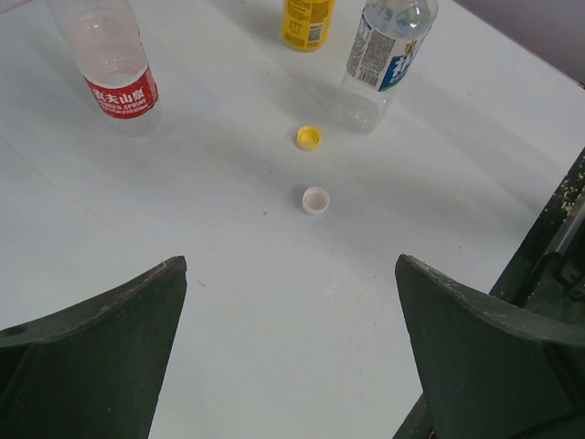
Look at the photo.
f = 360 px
the point at (132, 219) depth value (millimetres) ... 388
the point at (15, 62) compared to the point at (147, 421), nearer ... point at (147, 421)
the point at (120, 194) depth (millimetres) ... 397
the point at (127, 348) distance from the point at (15, 62) (millimetres) ... 523
shallower of the point at (227, 262) and the point at (127, 348) ... point at (127, 348)
depth at the point at (208, 157) (millimetres) ... 429
